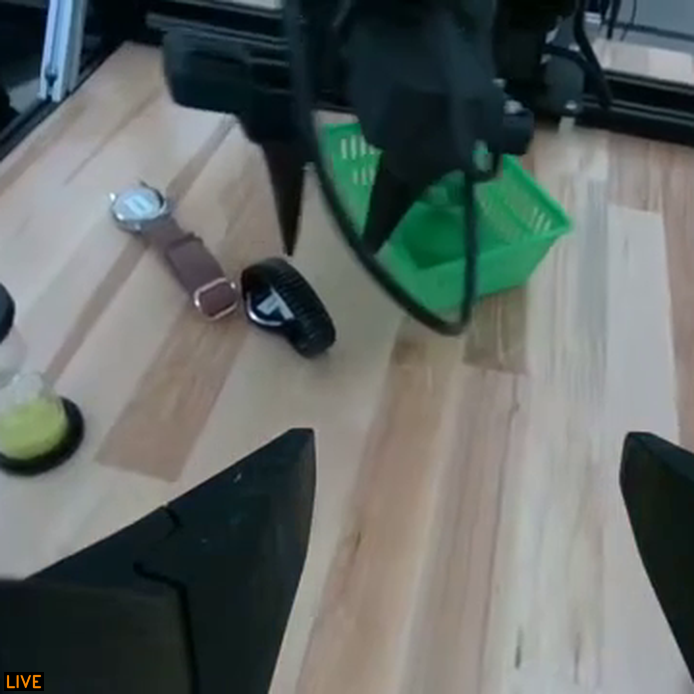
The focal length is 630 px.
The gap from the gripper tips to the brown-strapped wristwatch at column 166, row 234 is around thirty-six centimetres.
